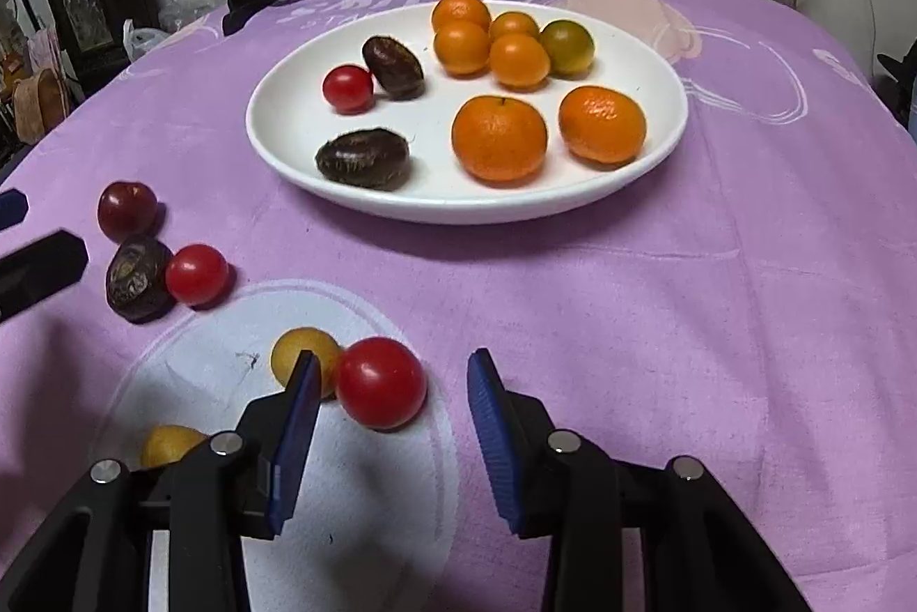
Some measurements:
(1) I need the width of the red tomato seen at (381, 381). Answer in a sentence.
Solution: Side to side, the width of the red tomato seen at (381, 381) is about 2.8 centimeters.
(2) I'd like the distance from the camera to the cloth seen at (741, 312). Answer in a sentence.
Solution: From the viewpoint of this photo, the cloth seen at (741, 312) is 12.8 centimeters away.
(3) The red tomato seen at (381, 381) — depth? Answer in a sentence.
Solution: The image puts the red tomato seen at (381, 381) at a depth of 12.0 centimeters.
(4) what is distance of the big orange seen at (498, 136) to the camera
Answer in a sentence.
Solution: The distance between the lens and the big orange seen at (498, 136) is 16.9 centimeters.
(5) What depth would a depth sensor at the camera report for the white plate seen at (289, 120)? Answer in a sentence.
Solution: The white plate seen at (289, 120) is at a depth of 24.3 centimeters.
